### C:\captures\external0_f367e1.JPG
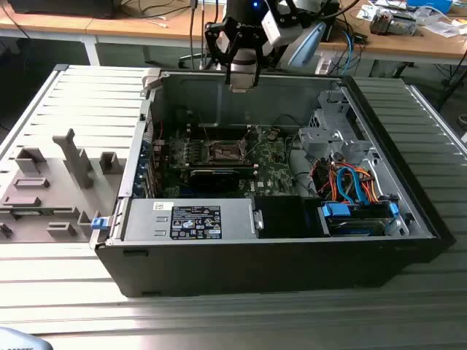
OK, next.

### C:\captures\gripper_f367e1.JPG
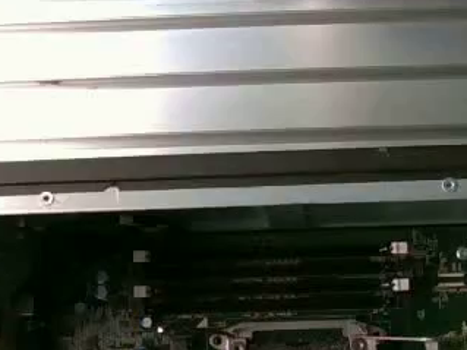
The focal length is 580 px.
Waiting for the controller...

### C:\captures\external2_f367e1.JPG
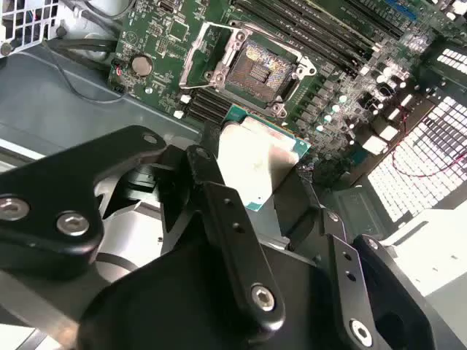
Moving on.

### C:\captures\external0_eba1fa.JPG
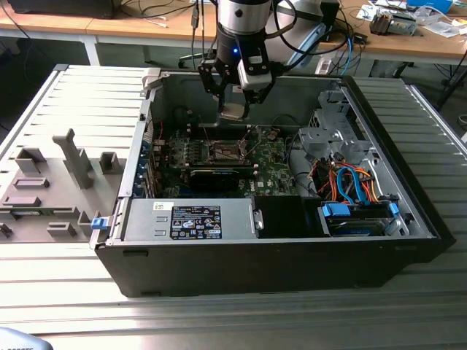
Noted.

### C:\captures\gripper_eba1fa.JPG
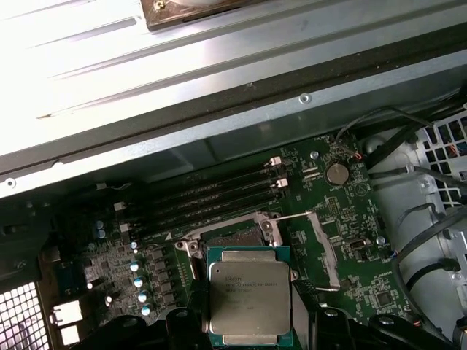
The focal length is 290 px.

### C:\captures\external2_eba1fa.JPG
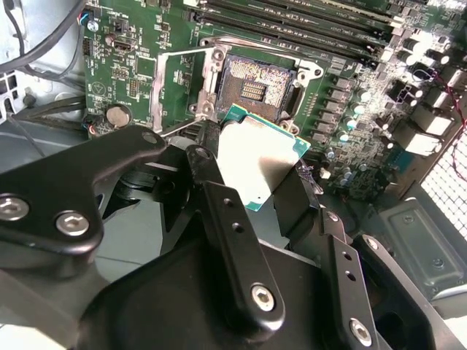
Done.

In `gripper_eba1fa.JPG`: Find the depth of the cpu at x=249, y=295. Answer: approximately 14.9 cm
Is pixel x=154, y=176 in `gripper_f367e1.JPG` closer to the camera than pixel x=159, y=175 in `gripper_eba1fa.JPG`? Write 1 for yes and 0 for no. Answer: 1
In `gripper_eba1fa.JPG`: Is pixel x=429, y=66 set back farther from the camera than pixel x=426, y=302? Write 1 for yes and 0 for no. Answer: 0
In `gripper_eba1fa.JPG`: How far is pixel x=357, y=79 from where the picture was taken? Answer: approximately 12.8 cm
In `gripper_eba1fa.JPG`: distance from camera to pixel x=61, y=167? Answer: approximately 12.9 cm
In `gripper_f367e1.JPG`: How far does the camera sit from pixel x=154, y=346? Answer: approximately 34.0 cm
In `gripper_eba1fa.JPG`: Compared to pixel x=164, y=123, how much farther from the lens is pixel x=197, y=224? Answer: approximately 14.4 cm
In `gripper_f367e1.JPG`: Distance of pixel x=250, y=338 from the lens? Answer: approximately 33.1 cm
